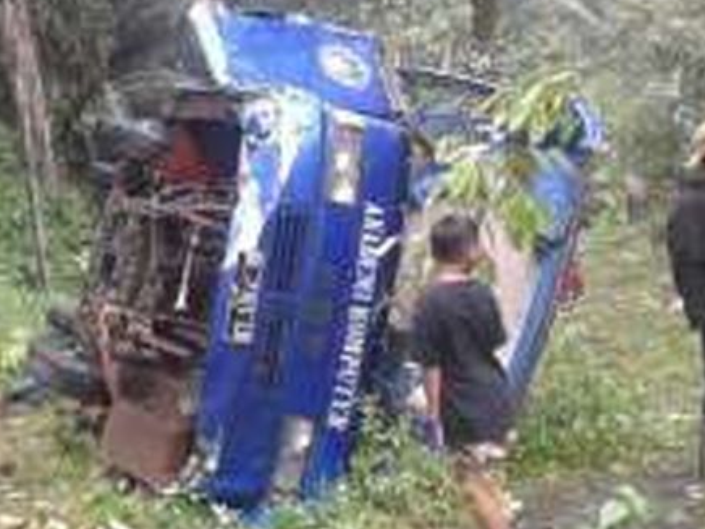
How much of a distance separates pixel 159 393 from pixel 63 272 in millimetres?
7803

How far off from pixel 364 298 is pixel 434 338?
2228 millimetres

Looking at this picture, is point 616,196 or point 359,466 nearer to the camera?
point 359,466

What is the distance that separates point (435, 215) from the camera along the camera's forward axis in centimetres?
1116

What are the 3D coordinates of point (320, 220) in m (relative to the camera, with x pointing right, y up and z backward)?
(-0.14, 0.20, -10.54)

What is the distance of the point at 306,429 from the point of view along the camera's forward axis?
1068cm

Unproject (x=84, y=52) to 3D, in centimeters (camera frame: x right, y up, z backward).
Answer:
(-248, 196, -2139)

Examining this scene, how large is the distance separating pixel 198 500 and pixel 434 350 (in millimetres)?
2425

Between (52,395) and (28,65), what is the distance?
6864 mm

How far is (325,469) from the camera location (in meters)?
10.8

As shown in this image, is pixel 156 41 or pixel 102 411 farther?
pixel 156 41

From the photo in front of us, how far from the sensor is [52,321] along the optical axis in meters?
12.6

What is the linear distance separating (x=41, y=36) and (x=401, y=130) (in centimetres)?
1038

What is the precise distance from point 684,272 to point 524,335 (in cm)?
147

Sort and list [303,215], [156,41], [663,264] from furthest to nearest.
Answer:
[156,41], [663,264], [303,215]

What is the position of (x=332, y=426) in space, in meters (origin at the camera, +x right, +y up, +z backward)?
(-0.09, -0.75, -10.74)

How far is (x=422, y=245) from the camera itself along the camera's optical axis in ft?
36.8

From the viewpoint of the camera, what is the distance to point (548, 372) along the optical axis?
12.4 meters

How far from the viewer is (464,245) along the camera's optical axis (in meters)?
8.49

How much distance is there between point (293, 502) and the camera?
35.0 ft

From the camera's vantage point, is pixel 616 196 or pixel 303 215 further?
pixel 616 196

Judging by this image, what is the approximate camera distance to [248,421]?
10.6m

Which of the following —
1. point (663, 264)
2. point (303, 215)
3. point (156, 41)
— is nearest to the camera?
point (303, 215)
